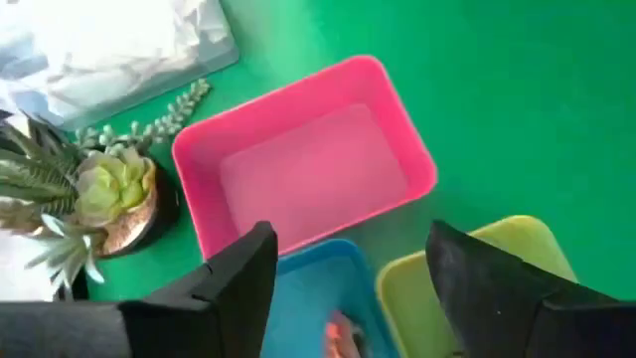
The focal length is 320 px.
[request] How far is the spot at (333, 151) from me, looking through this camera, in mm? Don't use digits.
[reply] Three hundred thirty-four millimetres
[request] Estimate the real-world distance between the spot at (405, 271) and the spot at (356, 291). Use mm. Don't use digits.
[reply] Fifty-eight millimetres
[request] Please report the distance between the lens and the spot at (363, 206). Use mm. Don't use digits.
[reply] Three hundred twenty-two millimetres
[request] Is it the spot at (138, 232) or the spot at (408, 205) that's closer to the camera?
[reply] The spot at (138, 232)
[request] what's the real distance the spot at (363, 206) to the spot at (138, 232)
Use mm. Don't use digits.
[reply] Two hundred three millimetres
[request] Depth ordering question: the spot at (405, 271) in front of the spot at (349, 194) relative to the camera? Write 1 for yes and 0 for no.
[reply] 1
